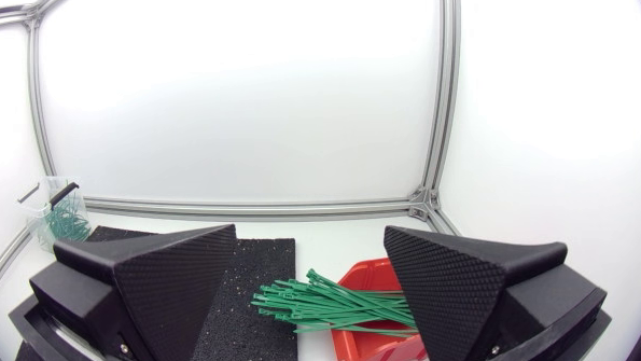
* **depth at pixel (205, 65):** 18 in
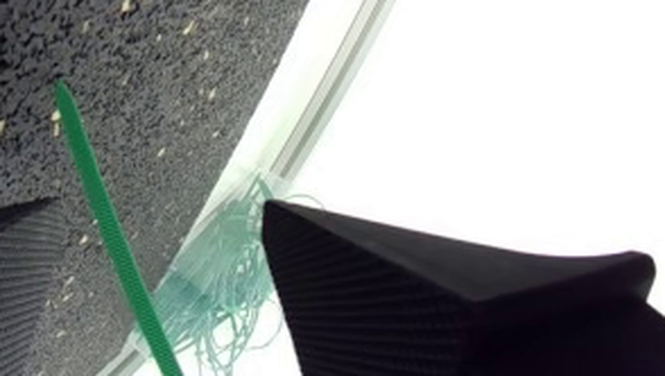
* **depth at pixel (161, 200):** 10 in
